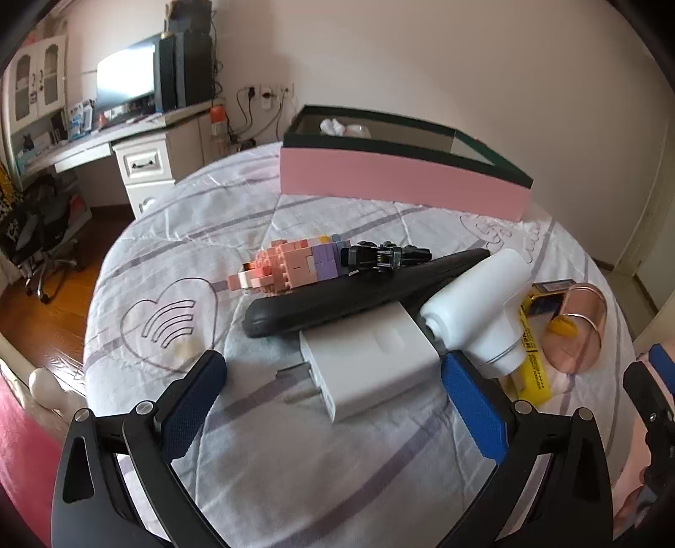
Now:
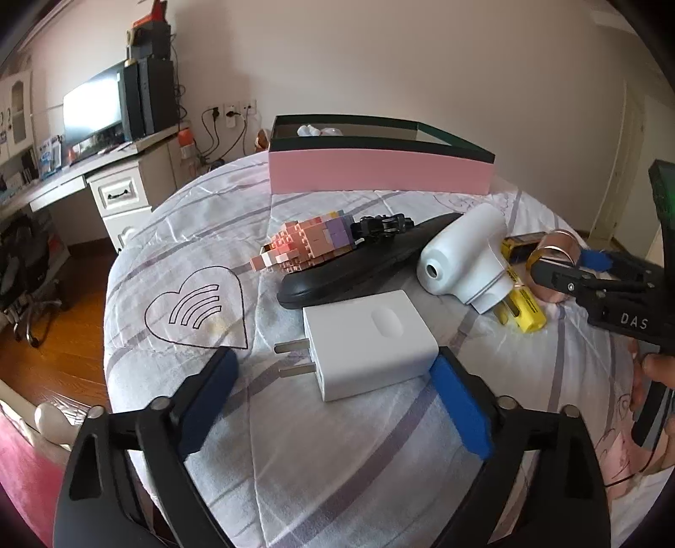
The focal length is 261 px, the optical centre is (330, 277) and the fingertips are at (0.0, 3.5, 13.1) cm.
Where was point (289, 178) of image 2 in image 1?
[301, 178]
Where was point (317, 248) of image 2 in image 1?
[297, 278]
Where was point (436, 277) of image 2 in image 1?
[435, 340]
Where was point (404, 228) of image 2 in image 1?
[400, 265]
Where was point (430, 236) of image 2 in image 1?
[439, 277]
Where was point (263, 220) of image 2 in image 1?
[262, 225]
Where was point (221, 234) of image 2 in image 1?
[214, 237]
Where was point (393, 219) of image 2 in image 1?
[390, 253]
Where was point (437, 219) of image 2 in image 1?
[453, 256]
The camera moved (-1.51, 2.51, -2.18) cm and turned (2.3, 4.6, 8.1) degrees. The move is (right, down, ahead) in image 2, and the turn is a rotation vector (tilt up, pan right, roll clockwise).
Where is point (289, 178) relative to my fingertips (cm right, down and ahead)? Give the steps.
Match in image 1: (301, 178)
Lens distortion: small
With the camera's turn undone = (301, 178) rotated by (-2.3, -4.6, -8.1) degrees = (267, 195)
Disparity in x = 267 - 289 = -22 px
Pixels from centre = 267 - 330 = -63 px
Depth = (focal length * move right - pixels from centre * move ahead) / disparity = (261 * (-1.51) - (-63) * (-2.18)) / (-22) = (-394.11 - 137.34) / (-22) = -531.45 / (-22) = 24.2 cm
Right of the camera: about -4.1 cm
Down from the camera: about -9.8 cm
Offset = (right, down, depth) - fingertips = (-4.1, -9.8, 24.2) - (0.0, 3.5, 13.1) = (-4.1, -13.3, 11.1) cm
Between the fingers? no
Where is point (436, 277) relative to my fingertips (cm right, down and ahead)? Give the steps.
Match in image 1: (435, 340)
Lens distortion: small
With the camera's turn undone = (435, 340) rotated by (-2.3, -4.6, -8.1) degrees = (421, 335)
Disparity in y = 335 - 277 = 58 px
Pixels from centre = 335 - 277 = 58 px
Depth = (focal length * move down - pixels from centre * move ahead) / disparity = (261 * 2.51 - 58 * (-2.18)) / 58 = (655.11 - (-126.44)) / 58 = 781.55 / 58 = 13.5 cm
Right of the camera: about 5.8 cm
Down from the camera: about 0.0 cm
Offset = (right, down, depth) - fingertips = (5.8, 0.0, 13.5) - (0.0, 3.5, 13.1) = (5.8, -3.5, 0.4) cm
Between the fingers? no
